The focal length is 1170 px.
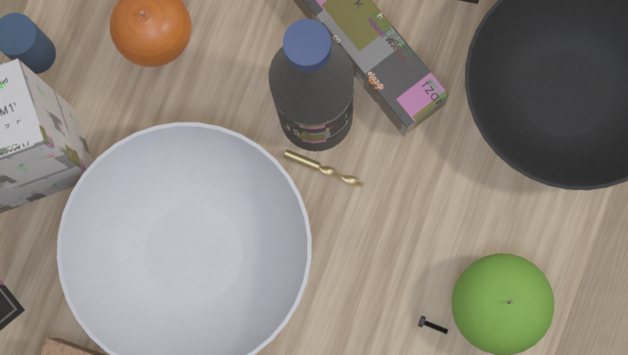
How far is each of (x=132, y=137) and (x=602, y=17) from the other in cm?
38.5

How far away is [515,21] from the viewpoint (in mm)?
934

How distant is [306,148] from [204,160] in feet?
0.273

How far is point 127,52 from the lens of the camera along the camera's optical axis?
3.024 feet

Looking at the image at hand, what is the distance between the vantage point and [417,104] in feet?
2.991

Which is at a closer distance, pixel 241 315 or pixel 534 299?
pixel 534 299

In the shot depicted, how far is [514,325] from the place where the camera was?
2.816 ft

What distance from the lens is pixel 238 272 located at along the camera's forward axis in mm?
934

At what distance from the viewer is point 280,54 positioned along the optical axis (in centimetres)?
80.4

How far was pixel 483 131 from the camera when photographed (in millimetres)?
891

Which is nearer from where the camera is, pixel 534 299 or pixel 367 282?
pixel 534 299

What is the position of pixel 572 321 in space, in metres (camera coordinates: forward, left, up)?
(1.664, -0.367, -0.205)

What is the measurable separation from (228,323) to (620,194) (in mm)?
928

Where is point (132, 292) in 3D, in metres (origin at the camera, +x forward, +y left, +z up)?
(0.929, 0.144, -0.091)

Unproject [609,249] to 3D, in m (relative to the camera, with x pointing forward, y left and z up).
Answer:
(1.677, -0.423, -0.104)

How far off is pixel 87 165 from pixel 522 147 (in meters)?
0.344

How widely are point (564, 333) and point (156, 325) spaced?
889 mm

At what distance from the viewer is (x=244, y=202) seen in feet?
3.073

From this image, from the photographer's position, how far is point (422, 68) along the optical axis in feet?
3.005
